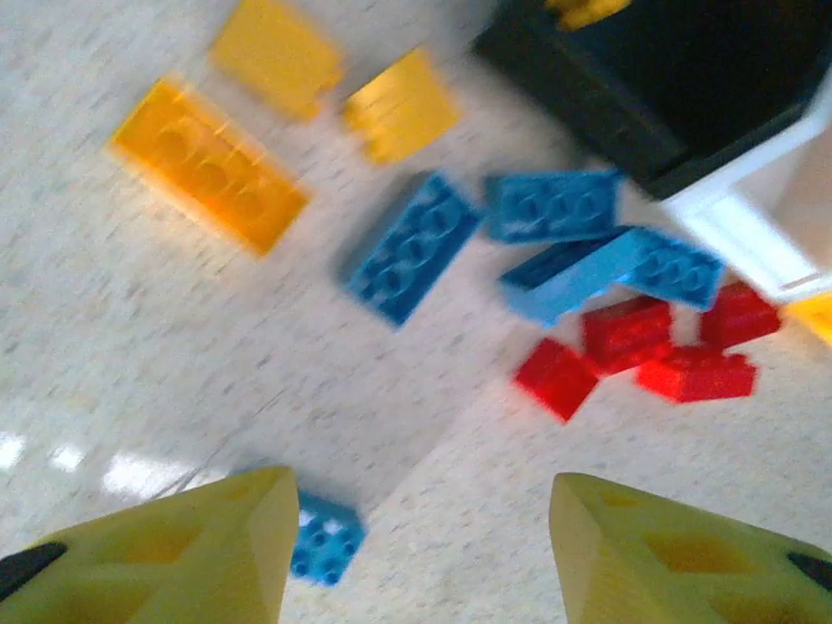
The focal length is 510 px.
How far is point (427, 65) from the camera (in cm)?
18.9
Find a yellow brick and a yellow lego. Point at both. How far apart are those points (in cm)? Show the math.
Yellow brick: pixel (406, 109), depth ≈ 19.5 cm
Yellow lego: pixel (183, 143), depth ≈ 17.5 cm
Offset across the image ≈ 7.9 cm
Depth offset = 19.5 - 17.5 = 2.0 cm
Total distance = sqrt(offset across the image^2 + depth offset^2) = sqrt(7.9^2 + 2.0^2) = 8.1 cm
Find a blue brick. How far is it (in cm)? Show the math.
Position in the image: (394, 276)
Edges: (368, 305), (456, 190)
Size in pixels = sqrt((456 - 368)^2 + (305 - 190)^2) = 145 px
Physical size ≈ 6.1 cm
Distance = focal length * physical size / size in pixels = 510 * 6.1 / 145 = 21.5 cm
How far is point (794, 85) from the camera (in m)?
0.204
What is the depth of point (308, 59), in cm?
18.9
